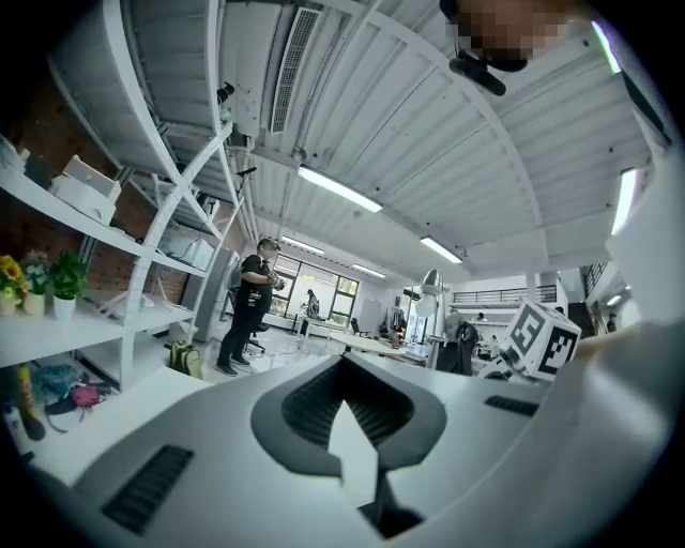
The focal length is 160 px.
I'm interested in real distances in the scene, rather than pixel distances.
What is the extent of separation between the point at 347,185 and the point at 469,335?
207.7cm

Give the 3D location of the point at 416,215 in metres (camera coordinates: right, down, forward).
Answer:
(1.323, -1.047, 2.674)

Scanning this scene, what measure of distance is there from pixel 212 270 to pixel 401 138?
3.122 meters

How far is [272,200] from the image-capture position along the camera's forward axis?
3213 millimetres

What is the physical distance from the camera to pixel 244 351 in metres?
2.263

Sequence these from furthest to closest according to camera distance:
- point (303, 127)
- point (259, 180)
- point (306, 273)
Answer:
point (306, 273) > point (259, 180) > point (303, 127)

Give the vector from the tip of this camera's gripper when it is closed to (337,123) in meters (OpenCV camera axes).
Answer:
(-0.076, -1.795, 1.359)

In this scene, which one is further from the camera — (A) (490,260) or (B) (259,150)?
(A) (490,260)

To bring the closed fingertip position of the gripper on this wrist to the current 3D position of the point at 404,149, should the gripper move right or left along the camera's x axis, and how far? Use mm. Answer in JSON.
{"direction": "right", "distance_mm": 724}

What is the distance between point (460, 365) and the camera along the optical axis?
872mm

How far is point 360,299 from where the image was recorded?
4.901 metres

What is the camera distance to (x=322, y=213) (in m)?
3.368

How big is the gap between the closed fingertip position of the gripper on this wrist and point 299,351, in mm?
3740

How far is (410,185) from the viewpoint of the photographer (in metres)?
2.116

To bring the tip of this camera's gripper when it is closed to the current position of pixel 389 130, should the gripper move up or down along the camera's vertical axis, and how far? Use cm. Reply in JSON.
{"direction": "up", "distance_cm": 166.9}

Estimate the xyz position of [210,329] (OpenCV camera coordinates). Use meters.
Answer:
(-2.090, 0.875, 2.034)

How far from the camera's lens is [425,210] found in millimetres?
2490

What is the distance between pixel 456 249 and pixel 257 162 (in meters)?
4.380

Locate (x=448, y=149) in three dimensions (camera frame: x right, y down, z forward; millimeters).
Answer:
(1223, -1446, 1396)

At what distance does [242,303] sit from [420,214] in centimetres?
303.0

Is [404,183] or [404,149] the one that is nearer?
[404,149]

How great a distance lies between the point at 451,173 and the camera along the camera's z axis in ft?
5.546

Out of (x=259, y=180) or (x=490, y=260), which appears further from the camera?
(x=490, y=260)

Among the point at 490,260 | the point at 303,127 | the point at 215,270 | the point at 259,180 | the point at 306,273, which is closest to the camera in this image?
the point at 303,127

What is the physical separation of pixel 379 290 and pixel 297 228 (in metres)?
3.122

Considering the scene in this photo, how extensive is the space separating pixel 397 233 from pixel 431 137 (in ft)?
7.150

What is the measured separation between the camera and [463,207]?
2120mm
